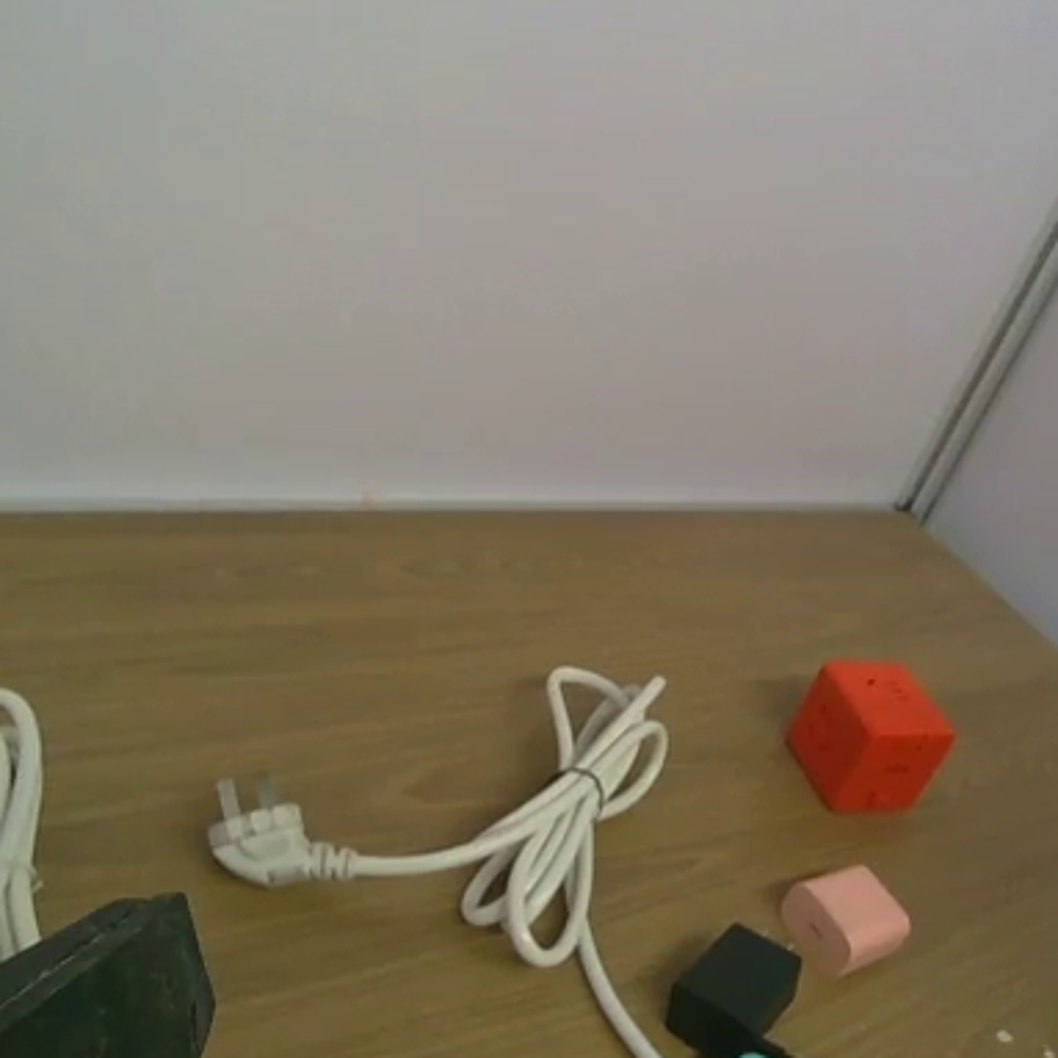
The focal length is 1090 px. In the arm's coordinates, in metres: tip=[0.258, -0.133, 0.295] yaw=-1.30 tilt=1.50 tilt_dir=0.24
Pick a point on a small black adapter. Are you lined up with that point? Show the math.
Small black adapter: at (725, 1001)
Spot straight below the gripper: below the image
Offset right in the image ≈ 0.117 m
Offset up in the image ≈ 0.215 m
Image right, in the arm's axes = (cos(yaw), sin(yaw)) = (cos(-1.30), sin(-1.30)) = (0.267, -0.964)
Image up, in the arm's axes = (-sin(yaw), cos(yaw)) = (0.964, 0.267)
Move = offset right × image right + offset up × image up = 0.117 × (0.267, -0.964) + 0.215 × (0.964, 0.267) = (0.238, -0.055) m
Goal = tip + move = (0.258, -0.133) + (0.238, -0.055) = (0.496, -0.188) m
Length of the move = √(0.238² + (-0.055)²) = 0.244 m
Lined up (within 0.02 m)? 0.244 ≥ 0.02, so no
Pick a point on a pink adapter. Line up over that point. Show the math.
Pink adapter: at (846, 924)
Spot straight below the gripper: below the image
Offset right in the image ≈ 0.179 m
Offset up in the image ≈ 0.273 m
Image right, in the arm's axes = (cos(yaw), sin(yaw)) = (cos(-1.30), sin(-1.30)) = (0.267, -0.964)
Image up, in the arm's axes = (-sin(yaw), cos(yaw)) = (0.964, 0.267)
Move = offset right × image right + offset up × image up = 0.179 × (0.267, -0.964) + 0.273 × (0.964, 0.267) = (0.311, -0.100) m
Goal = tip + move = (0.258, -0.133) + (0.311, -0.100) = (0.569, -0.233) m
Length of the move = √(0.311² + (-0.100)²) = 0.327 m
Lined up already (within 0.02 m)? 0.327 ≥ 0.02, so no
